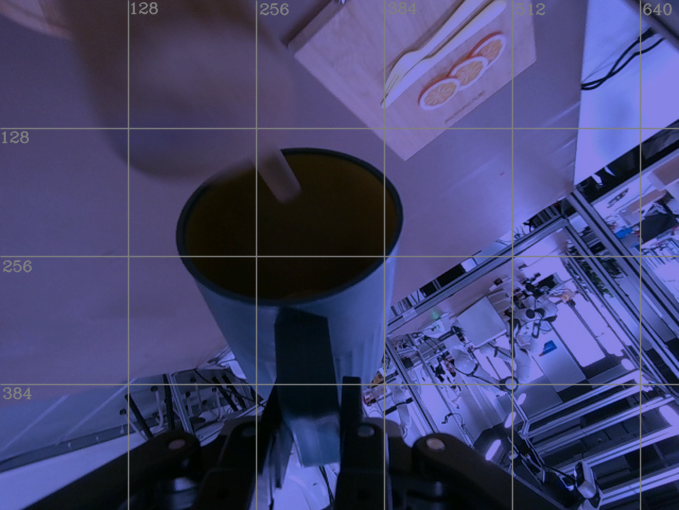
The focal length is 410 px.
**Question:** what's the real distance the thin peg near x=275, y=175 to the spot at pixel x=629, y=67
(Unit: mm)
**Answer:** Roughly 951 millimeters.

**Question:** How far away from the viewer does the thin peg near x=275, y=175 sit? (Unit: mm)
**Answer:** I'd say 173 millimeters.

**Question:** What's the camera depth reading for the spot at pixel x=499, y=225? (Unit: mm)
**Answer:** 1429 millimeters, roughly.

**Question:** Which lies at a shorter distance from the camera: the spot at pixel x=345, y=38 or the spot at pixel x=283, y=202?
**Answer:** The spot at pixel x=283, y=202.

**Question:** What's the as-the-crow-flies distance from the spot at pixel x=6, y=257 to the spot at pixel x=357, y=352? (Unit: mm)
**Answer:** The distance is about 499 millimeters.

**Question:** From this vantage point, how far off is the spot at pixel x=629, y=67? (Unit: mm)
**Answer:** The depth is 819 millimeters.

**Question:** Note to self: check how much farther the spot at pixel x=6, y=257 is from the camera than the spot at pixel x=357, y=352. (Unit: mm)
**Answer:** About 308 millimeters further away.

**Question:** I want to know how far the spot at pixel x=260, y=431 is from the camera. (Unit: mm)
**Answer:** It's about 117 millimeters away.

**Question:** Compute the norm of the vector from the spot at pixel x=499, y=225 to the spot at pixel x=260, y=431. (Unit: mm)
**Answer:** Just about 1439 millimeters.

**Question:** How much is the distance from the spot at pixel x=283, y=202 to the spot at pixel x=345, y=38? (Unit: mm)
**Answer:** 292 millimeters or so.

